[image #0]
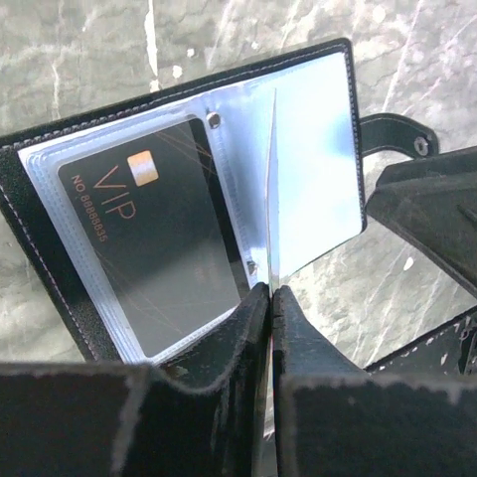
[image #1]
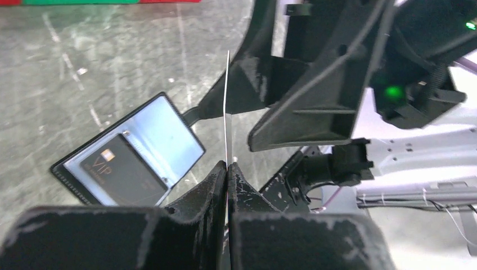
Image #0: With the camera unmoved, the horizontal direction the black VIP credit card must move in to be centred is right.
